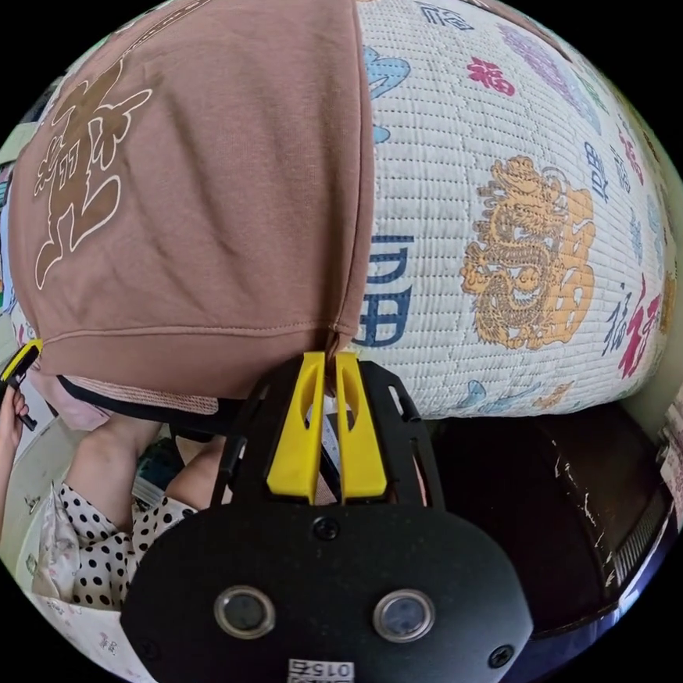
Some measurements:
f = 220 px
The camera sees pixel (176, 391) at a depth of 25 centimetres.
The camera sees pixel (307, 294) at a depth of 19 centimetres.
As far as I can tell, pixel (384, 235) is 19 centimetres from the camera.
Pixel (307, 294) and pixel (176, 391) sit about 23 centimetres from each other.
Seen from the camera, pixel (219, 323) lies at a depth of 20 centimetres.
